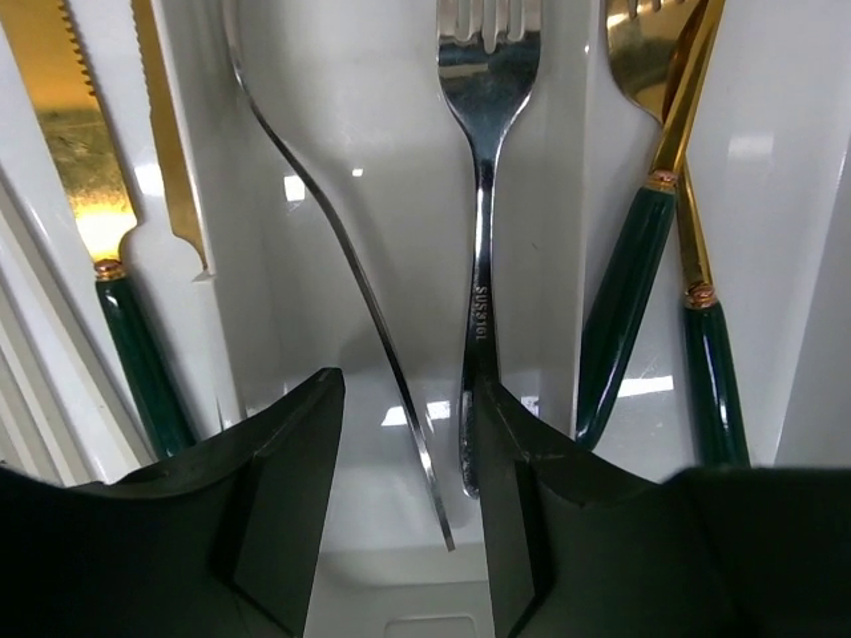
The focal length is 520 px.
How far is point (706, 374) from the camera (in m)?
0.149
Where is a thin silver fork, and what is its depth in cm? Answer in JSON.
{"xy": [350, 253], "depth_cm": 14.4}
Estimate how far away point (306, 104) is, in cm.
13.0
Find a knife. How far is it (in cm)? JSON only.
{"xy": [40, 27], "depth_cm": 12.5}
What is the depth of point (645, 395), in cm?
16.0
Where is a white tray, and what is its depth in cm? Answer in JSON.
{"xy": [350, 92], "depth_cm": 12.9}
